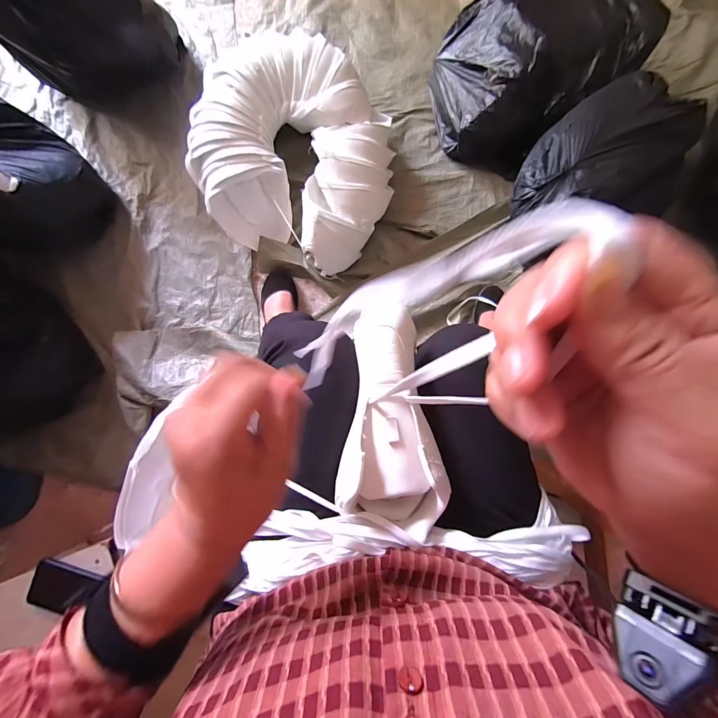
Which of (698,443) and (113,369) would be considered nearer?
(698,443)

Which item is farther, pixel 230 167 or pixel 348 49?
pixel 348 49

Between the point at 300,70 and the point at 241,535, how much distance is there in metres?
0.936

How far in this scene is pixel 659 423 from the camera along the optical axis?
100mm

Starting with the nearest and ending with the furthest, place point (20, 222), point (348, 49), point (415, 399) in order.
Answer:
point (415, 399)
point (20, 222)
point (348, 49)

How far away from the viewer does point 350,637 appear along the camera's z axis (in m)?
0.204

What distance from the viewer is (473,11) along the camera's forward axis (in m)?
0.764

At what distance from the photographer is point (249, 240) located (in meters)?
0.837

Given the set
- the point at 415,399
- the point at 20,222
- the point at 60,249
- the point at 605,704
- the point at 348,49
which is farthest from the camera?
the point at 348,49

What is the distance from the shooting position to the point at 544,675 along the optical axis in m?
0.178

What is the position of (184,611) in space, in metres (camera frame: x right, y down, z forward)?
(-0.108, 0.156, 0.205)

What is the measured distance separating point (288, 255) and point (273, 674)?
792mm

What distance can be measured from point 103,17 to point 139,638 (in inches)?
46.24

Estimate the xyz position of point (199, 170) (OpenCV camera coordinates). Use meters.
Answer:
(-0.374, -0.442, 0.779)

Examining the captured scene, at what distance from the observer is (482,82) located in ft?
2.483

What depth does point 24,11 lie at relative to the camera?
69.0cm

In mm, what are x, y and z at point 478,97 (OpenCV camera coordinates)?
(276, -603, 766)

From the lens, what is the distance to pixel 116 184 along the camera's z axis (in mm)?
901

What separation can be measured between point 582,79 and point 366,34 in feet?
1.961

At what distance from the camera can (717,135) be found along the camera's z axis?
803mm

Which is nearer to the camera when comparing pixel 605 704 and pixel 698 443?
pixel 698 443

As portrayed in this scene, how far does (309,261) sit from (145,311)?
0.442 metres

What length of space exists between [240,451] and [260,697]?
0.423ft
